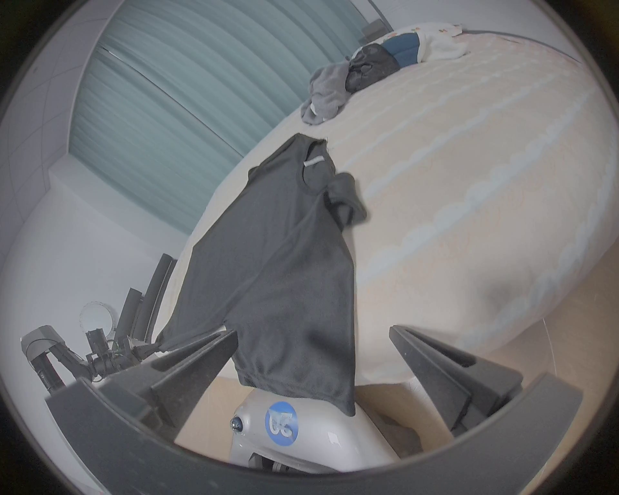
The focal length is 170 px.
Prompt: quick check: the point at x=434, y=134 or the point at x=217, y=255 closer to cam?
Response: the point at x=434, y=134

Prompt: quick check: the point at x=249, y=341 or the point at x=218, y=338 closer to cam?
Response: the point at x=218, y=338

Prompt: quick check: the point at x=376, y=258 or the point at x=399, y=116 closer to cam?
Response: the point at x=376, y=258

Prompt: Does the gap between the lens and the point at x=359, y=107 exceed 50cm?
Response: no

